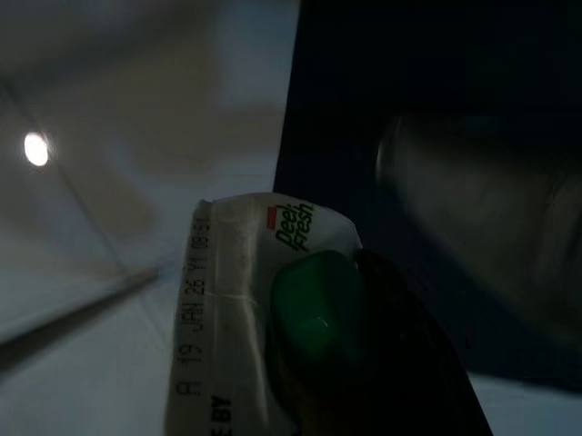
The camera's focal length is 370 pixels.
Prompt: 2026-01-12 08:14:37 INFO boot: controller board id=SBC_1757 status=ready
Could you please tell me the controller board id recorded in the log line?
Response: The controller board id in the log line is SBC_1757.

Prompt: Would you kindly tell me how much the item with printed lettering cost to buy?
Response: I'm sorry, but I can't tell from the photo how much it cost.

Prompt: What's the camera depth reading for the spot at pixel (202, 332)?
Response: 7.6 centimeters

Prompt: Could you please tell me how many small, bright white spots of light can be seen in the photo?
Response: Just one.

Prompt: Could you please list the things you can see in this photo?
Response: I can see a Peel Fresh carton with printed date text, a rounded green object in front of it, a pale surface with a bright spot of light, a dark area and a blurry greyish shape.

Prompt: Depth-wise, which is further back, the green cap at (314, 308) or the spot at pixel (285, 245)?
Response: the spot at pixel (285, 245)

